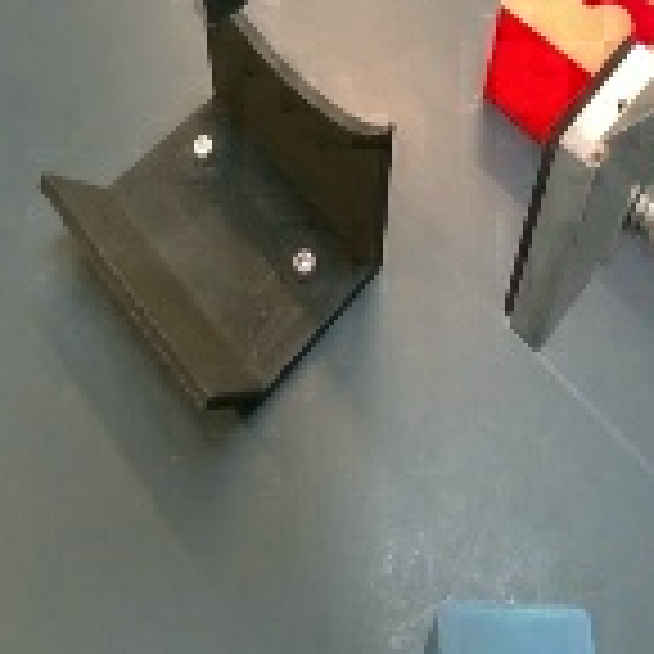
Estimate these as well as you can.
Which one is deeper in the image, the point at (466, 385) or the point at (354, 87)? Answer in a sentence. The point at (354, 87), it's more distant.
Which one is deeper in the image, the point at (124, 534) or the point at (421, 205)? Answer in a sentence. The point at (421, 205), it's more distant.
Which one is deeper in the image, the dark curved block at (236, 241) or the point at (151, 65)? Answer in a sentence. The point at (151, 65), it's more distant.
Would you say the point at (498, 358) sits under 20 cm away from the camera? Nope.
